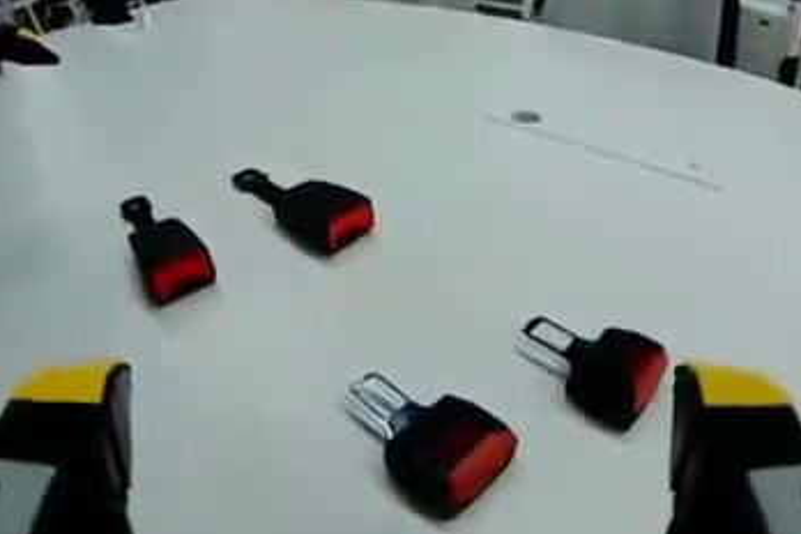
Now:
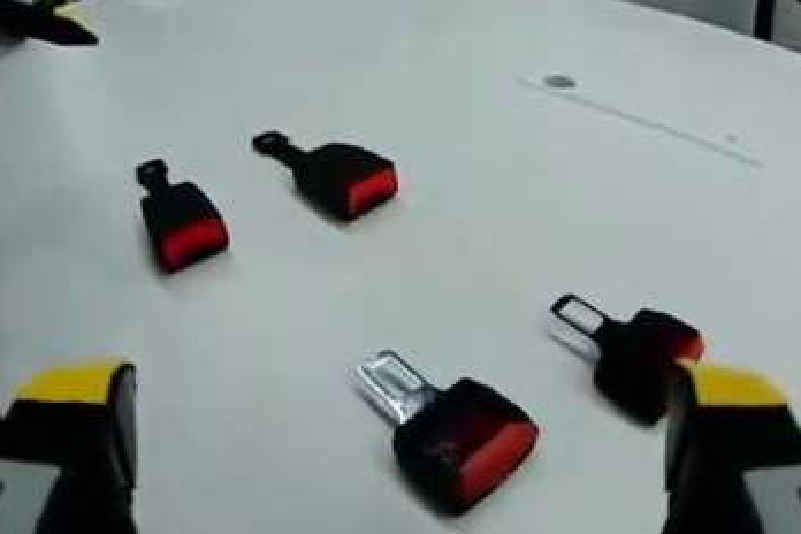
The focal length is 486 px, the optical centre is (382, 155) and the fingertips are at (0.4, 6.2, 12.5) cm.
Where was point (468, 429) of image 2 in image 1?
[453, 441]
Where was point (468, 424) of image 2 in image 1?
[453, 437]
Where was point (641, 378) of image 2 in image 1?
[611, 391]
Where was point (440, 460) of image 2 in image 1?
[429, 469]
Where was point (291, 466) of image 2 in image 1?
[287, 482]
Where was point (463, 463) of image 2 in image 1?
[451, 471]
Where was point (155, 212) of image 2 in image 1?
[143, 247]
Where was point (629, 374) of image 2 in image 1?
[599, 387]
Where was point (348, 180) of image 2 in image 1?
[328, 216]
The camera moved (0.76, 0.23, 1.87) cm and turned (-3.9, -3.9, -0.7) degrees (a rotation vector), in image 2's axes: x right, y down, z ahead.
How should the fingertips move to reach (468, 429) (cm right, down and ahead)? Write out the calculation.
In image 1: (453, 441)
Lens distortion: too large to triangulate
Depth ≈ 17.0 cm
Right of the camera ≈ 3.4 cm
Down from the camera ≈ 10.9 cm
From the fingertips = (right, down, depth) - fingertips = (3.4, 10.9, 17.0) - (0.4, 6.2, 12.5) = (3.0, 4.7, 4.5) cm
Between the fingers? no
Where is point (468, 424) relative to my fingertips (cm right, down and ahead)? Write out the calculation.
In image 1: (453, 437)
Lens distortion: too large to triangulate
Depth ≈ 17.2 cm
Right of the camera ≈ 3.4 cm
Down from the camera ≈ 10.8 cm
From the fingertips = (right, down, depth) - fingertips = (3.4, 10.8, 17.2) - (0.4, 6.2, 12.5) = (3.0, 4.6, 4.7) cm
Between the fingers? no
